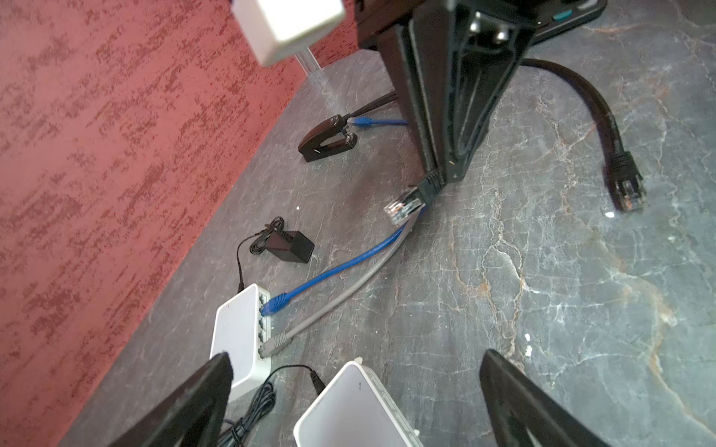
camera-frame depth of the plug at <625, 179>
175 mm from the camera.
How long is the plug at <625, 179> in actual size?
Somewhere around 42 mm.
